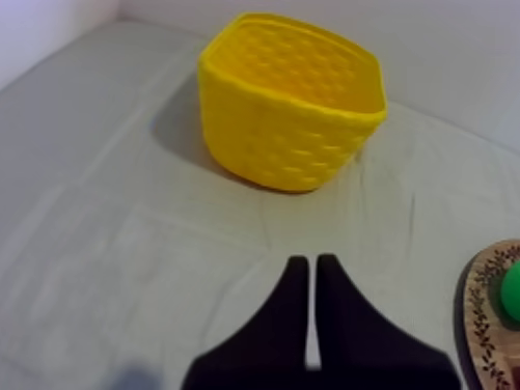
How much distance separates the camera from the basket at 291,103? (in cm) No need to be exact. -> 35 centimetres
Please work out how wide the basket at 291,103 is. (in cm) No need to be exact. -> 18 centimetres
